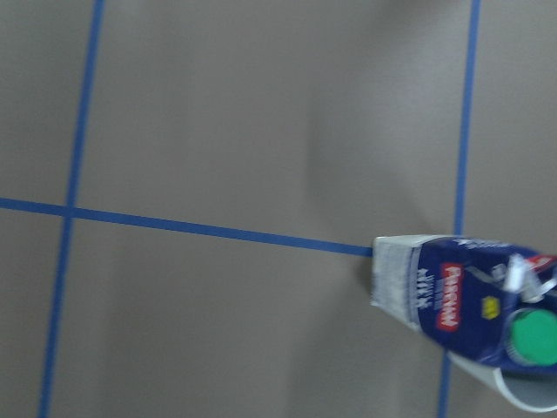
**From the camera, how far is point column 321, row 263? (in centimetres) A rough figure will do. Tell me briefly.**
Point column 321, row 263 lies at roughly 42 centimetres from the camera.

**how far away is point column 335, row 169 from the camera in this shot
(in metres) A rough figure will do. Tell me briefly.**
From the lens, point column 335, row 169 is about 0.43 metres away.

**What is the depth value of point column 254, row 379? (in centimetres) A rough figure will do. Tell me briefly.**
The z-distance from the camera to point column 254, row 379 is 41 centimetres.

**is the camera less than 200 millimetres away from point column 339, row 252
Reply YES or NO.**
NO

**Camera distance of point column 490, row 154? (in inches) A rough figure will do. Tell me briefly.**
The camera is separated from point column 490, row 154 by 17 inches.

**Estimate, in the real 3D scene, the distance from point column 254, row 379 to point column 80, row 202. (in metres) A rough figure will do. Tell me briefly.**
The distance separating point column 254, row 379 and point column 80, row 202 is roughly 0.25 metres.

